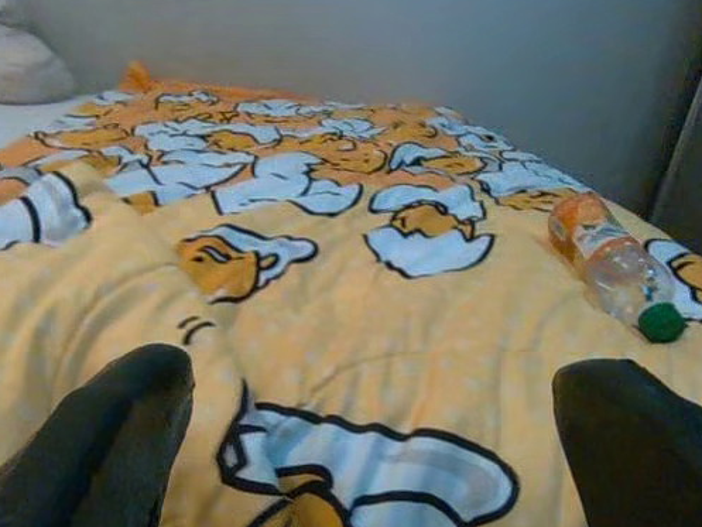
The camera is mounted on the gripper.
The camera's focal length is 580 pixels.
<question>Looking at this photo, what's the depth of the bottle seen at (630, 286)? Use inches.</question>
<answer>18.9 in</answer>
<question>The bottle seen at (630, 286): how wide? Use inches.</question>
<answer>2.2 in</answer>
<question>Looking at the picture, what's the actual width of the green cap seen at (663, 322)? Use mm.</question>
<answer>31 mm</answer>
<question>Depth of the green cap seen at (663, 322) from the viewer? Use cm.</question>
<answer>43.6 cm</answer>
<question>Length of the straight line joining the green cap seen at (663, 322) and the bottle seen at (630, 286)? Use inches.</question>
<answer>2.1 in</answer>
